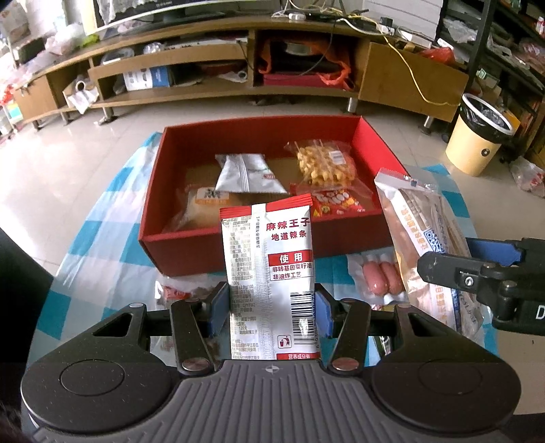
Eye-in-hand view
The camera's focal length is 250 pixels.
Ranking the sausage pack at (380, 280) and the long wooden TV stand at (204, 68) by depth, the farther comes out as the long wooden TV stand.
Ranking the bun packet at (201, 204) and the red packet at (336, 201) by depth, the farther comes out as the red packet.
Ranking the waffle packet at (324, 163) and the small loose packet at (177, 291) by depth, the farther comes out as the waffle packet.
Ranking the silver packet at (245, 173) and the red box at (193, 250) by depth, the farther comes out as the silver packet.
Ranking the point at (426, 190) and the yellow bin at (477, 143) by depth, the farther comes out as the yellow bin at (477, 143).
